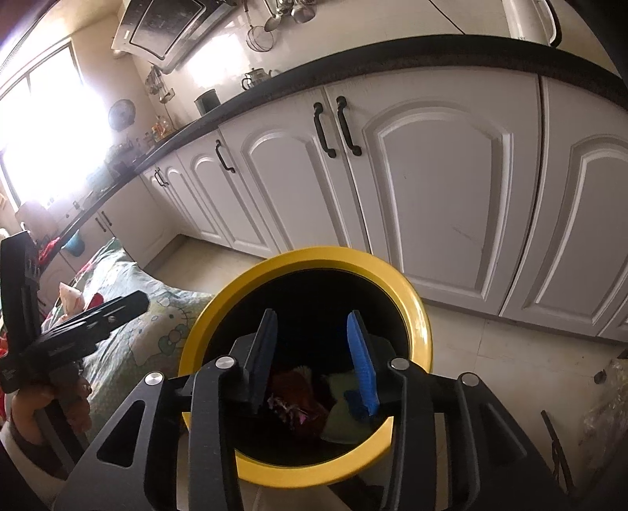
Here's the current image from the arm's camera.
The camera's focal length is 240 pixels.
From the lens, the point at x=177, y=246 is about 67in away.
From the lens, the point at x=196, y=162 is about 33in away.
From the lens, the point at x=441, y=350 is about 23in away.
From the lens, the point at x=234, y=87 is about 43in away.
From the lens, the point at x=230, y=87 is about 44in away.
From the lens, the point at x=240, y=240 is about 44in away.
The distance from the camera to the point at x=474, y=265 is 18in.
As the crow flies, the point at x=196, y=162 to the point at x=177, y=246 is 43in.
